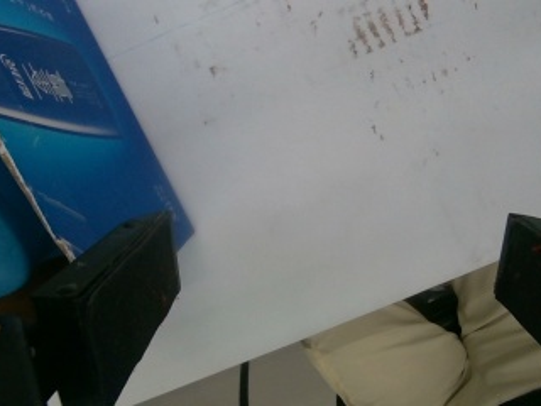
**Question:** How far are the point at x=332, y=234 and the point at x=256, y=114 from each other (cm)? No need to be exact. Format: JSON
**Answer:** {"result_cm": 12}

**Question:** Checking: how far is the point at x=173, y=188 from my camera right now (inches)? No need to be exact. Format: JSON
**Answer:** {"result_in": 13}

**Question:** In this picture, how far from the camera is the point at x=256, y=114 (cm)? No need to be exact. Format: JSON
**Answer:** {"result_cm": 31}

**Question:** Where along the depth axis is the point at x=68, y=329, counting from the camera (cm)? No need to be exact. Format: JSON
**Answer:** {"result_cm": 6}

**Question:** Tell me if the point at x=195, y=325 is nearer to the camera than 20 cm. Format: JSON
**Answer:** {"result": false}

